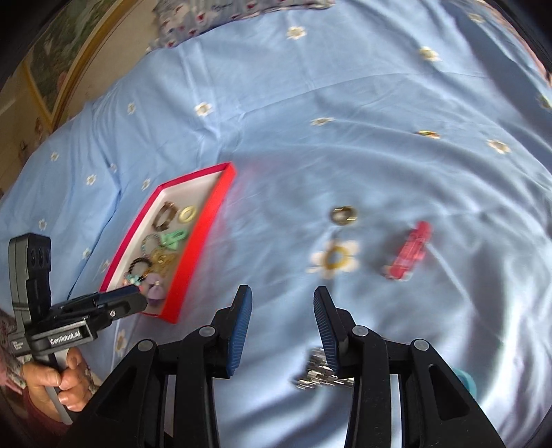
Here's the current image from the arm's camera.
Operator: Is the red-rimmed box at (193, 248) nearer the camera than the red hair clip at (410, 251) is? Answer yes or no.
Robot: no
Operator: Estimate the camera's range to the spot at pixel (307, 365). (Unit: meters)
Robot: 0.131 meters
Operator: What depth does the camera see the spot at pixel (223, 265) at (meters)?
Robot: 0.238 meters
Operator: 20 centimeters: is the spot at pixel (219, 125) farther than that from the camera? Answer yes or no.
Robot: yes
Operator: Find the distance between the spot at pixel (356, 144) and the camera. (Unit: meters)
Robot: 0.277 meters
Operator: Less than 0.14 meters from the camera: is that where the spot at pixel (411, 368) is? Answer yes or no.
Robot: yes
